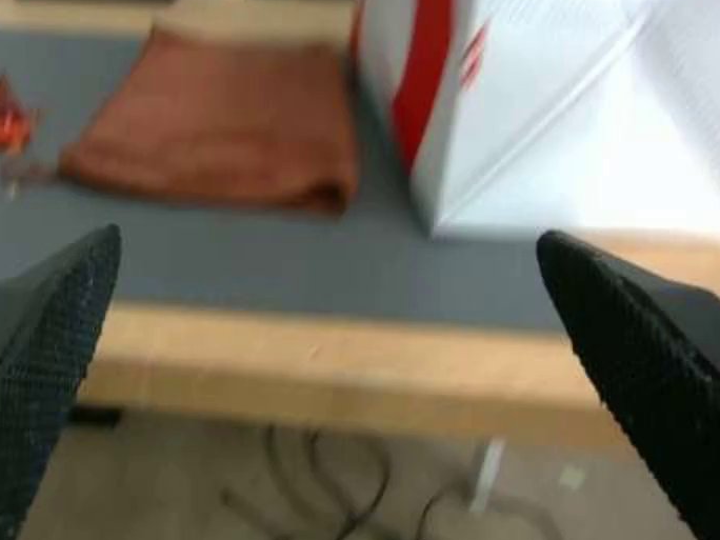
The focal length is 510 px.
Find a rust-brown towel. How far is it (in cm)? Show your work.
Pixel: (214, 121)
Edges: (101, 108), (354, 132)
Span in pixels = √((354 - 101)² + (132 - 108)²) = 254 px
Actual span ≈ 20.4 cm
Depth = focal length · actual span / span in pixels = 510 · 20.4 / 254 = 41.0 cm
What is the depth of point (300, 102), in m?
0.43
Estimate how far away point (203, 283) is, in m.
0.26
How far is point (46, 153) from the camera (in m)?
0.36
